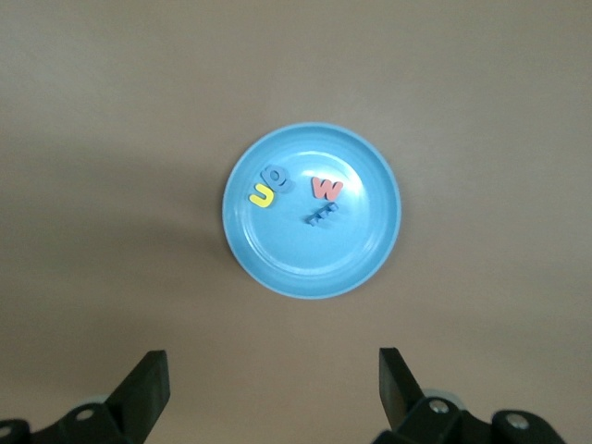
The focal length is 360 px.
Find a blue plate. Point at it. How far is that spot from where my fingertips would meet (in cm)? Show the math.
Where the fingertips would meet: pixel (274, 353), depth ≈ 16.4 cm
Blue plate: pixel (309, 245), depth ≈ 42.7 cm
Ahead = object depth - fingertip depth = 42.7 - 16.4 = 26.3 cm
Right of the fingertips ≈ 2.4 cm
Down from the fingertips ≈ -3.4 cm
Straight-line distance = √(ahead² + right² + down²) = √(26.3² + 2.4² + (-3.4)²) = 26.6 cm
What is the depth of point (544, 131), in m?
0.41
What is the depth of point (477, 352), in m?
0.46
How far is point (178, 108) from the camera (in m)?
0.40
